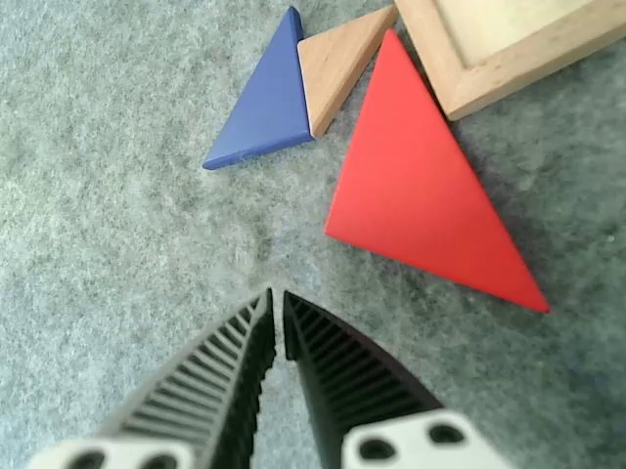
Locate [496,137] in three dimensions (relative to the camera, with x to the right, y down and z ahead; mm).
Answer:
(51, -25, 119)

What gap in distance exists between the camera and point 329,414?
3.27 inches

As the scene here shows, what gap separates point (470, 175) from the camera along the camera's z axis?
4.48 inches

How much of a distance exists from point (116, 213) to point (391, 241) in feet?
0.34

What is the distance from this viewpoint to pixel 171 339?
0.15 metres

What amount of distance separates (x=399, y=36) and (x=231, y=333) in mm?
94

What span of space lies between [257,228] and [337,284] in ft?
0.10

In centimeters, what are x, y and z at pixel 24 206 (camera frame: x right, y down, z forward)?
(-12.0, -1.0, 19.1)

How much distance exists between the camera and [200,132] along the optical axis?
155 mm

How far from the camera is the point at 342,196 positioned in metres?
0.13

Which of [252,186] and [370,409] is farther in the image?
[252,186]

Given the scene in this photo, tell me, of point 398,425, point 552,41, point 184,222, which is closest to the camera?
point 398,425

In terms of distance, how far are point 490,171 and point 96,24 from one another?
0.16 m

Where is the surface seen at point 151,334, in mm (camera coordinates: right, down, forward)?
(-53, 37, 156)

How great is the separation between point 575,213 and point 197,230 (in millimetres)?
112

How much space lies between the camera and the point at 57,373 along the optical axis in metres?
0.17

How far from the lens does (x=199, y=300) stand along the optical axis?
0.490ft

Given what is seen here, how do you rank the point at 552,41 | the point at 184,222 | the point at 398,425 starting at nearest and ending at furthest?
the point at 398,425 < the point at 552,41 < the point at 184,222

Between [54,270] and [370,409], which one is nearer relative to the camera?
[370,409]

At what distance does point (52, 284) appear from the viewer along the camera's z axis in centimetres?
18.0

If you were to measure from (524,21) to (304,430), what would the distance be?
0.421 feet

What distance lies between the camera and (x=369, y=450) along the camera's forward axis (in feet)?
0.24

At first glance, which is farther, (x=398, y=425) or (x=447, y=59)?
(x=447, y=59)
